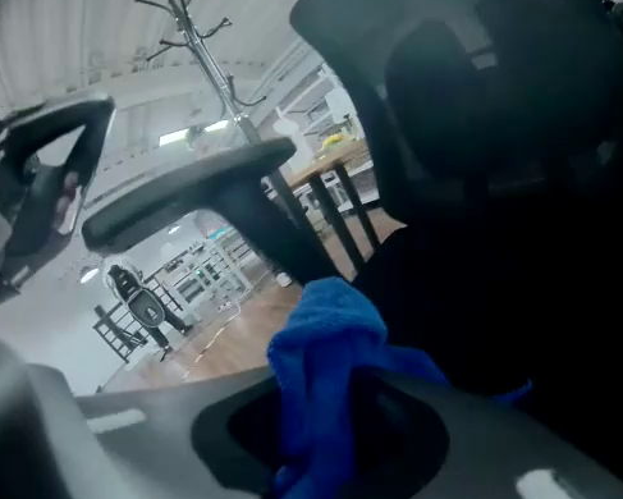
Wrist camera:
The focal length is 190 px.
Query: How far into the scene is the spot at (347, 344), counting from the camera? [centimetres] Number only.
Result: 8.9
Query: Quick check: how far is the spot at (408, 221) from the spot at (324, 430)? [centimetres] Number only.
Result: 32.8
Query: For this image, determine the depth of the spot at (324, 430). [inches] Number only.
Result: 2.8
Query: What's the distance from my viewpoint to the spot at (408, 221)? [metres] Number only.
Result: 0.317
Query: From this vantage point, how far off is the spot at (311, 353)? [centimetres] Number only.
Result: 8.7
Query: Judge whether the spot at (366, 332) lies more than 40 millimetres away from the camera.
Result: Yes
